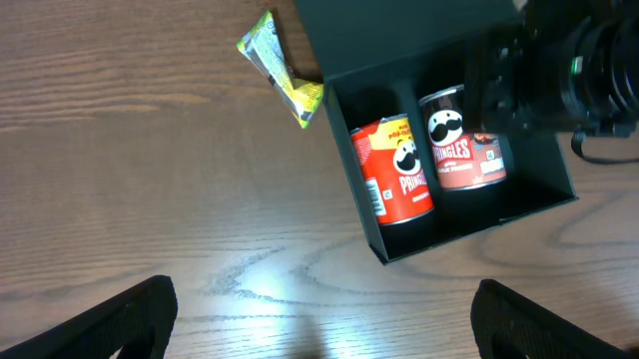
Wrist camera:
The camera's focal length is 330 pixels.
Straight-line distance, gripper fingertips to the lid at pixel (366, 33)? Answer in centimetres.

Approximately 28.6 cm.

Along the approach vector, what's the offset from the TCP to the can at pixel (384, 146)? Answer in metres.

Approximately 0.223 m.

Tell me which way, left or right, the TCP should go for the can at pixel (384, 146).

Right.

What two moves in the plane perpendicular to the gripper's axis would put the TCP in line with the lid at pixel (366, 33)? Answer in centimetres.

Right: 4.4 cm, up: 6.2 cm.

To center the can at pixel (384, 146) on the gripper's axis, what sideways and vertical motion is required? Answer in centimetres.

Right: 6.0 cm, down: 3.6 cm.

